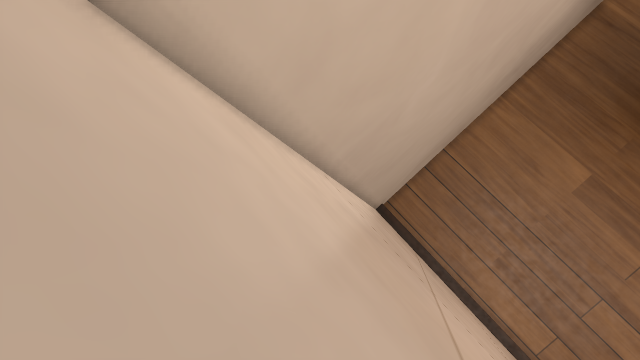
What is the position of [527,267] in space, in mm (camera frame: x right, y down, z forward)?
(1051, 443, 1874)

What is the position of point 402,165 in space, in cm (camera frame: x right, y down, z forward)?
(32.4, -5.7, 145.1)

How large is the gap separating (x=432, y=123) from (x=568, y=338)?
139.9 centimetres

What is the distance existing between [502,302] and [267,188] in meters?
2.029

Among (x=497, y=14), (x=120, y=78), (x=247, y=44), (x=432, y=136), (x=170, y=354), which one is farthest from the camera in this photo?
(x=432, y=136)

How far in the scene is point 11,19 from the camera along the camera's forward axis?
0.328 feet

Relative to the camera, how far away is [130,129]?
0.108m

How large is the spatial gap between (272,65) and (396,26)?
208 millimetres

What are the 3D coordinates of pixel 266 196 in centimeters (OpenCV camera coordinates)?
(-2.6, 0.8, 18.2)

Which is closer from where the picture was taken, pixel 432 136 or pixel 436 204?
pixel 432 136

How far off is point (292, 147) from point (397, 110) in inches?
13.18

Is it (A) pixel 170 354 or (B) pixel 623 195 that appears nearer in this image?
(A) pixel 170 354

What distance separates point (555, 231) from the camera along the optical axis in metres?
1.868

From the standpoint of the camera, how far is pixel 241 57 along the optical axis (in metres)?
0.313

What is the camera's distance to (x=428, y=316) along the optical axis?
33.3 cm

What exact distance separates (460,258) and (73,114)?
81.60 inches

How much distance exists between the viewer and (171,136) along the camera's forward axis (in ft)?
0.440

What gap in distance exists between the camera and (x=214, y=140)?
0.604 ft

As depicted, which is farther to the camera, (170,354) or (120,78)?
(120,78)

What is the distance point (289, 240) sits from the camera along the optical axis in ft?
0.508

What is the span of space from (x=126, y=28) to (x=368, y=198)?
1.319 metres

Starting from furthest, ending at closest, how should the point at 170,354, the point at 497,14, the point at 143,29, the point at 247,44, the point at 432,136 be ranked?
the point at 432,136, the point at 497,14, the point at 247,44, the point at 143,29, the point at 170,354

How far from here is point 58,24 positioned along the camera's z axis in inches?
5.04
